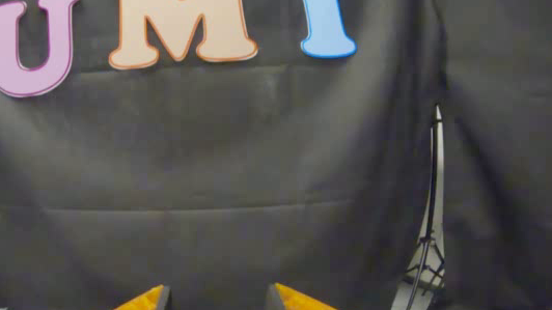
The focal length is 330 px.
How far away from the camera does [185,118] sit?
0.71 metres

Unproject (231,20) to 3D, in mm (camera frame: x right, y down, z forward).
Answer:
(-96, -366, 728)

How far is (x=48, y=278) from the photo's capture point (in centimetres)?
62.8

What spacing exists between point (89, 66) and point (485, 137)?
3.286 feet

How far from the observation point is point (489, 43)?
727 mm

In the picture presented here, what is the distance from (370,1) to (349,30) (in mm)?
137

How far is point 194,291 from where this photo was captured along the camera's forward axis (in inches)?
28.69

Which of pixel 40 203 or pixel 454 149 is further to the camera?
pixel 454 149

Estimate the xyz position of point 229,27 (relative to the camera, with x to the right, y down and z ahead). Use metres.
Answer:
(-0.101, -0.343, 0.728)

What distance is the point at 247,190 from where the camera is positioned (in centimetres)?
75.8

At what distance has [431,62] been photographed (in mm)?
853

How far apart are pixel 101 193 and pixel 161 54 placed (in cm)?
38.7

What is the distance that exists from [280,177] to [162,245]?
32.6 centimetres

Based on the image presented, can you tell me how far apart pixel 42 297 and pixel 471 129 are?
1231 mm

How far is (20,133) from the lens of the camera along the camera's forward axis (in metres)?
0.60

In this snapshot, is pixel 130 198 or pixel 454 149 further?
pixel 454 149

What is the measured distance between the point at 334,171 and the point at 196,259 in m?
0.40

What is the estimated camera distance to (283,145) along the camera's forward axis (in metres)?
0.78

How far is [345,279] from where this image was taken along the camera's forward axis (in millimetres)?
868

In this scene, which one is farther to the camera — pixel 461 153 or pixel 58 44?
pixel 461 153

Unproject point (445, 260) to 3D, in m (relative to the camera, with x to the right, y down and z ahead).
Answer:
(0.536, 0.374, 0.887)
